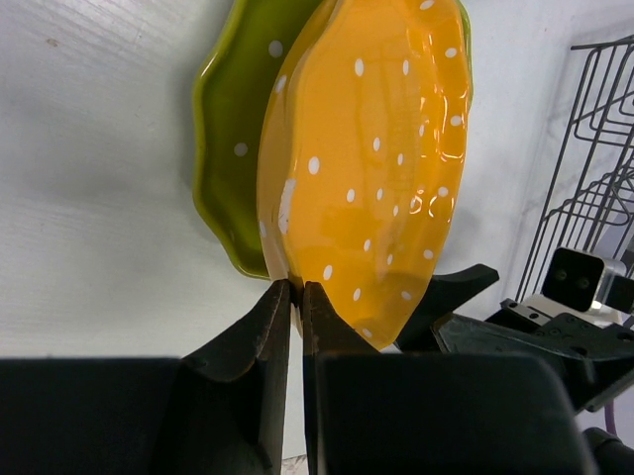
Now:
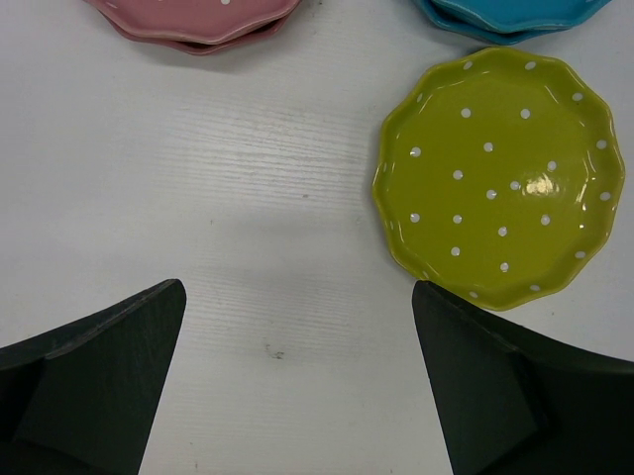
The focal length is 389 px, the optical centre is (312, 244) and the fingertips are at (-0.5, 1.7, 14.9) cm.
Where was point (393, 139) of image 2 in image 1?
[249, 20]
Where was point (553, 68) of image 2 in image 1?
[445, 15]
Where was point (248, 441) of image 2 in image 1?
out of view
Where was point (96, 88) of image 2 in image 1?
out of view
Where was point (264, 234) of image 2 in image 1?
out of view
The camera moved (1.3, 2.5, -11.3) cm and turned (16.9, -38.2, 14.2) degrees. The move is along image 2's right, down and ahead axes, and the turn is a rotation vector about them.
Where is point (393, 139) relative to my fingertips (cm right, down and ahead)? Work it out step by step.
Match in image 1: (249, 20)
Lens distortion: small
Corrected for the turn = (249, 20) rotated by (-16.9, 38.2, -14.2) degrees = (477, 133)
Parallax in x = 477 − 393 = 84 px
Pixels from centre = 477 − 312 = 165 px
Depth = (focal length × move right − pixels from centre × move ahead) ÷ parallax = (389 × 1.3 − 165 × (-11.3)) ÷ 84 = (505.7 − (-1864.5)) ÷ 84 = 2370.2 ÷ 84 = 28.2 cm
Right of the camera = (x − centre x) × depth ÷ focal length = (393 − 312) × 28.2 ÷ 389 = 5.9 cm
Down from the camera = (y − centre y) × depth ÷ focal length = (139 − 244) × 28.2 ÷ 389 = -7.6 cm
From the fingertips = (right, down, depth) − fingertips = (5.9, -7.6, 28.2) − (-0.5, 1.7, 14.9) = (6.4, -9.3, 13.3) cm
Between the fingers? no
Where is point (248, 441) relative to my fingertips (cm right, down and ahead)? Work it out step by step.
Match in image 1: out of view, so can't triangulate
Depth by eye ≈ 31.8 cm
Right of the camera ≈ -5.4 cm
Down from the camera ≈ 16.4 cm
From the fingertips = (right, down, depth) − fingertips = (-5.4, 16.4, 31.8) − (-0.5, 1.7, 14.9) = (-4.9, 14.7, 16.9) cm
Between the fingers? no
